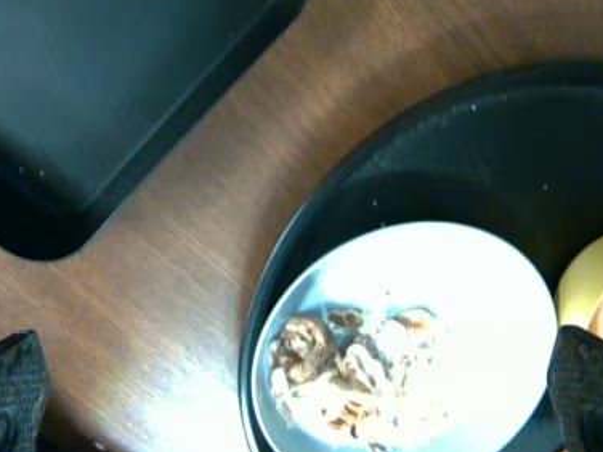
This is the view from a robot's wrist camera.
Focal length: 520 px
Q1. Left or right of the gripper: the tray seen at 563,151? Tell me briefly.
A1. In this image, the tray seen at 563,151 sits on the gripper's right.

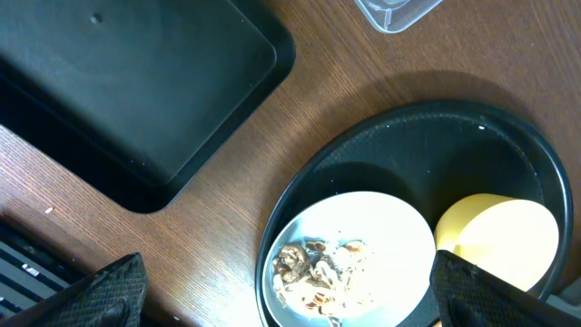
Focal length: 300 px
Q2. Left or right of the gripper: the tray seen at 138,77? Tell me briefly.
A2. In this image, the tray seen at 138,77 sits on the gripper's left.

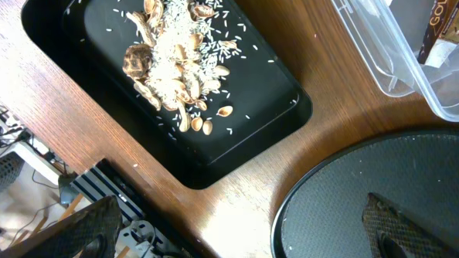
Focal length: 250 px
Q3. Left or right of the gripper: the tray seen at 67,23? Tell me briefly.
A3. In this image, the tray seen at 67,23 sits on the gripper's left.

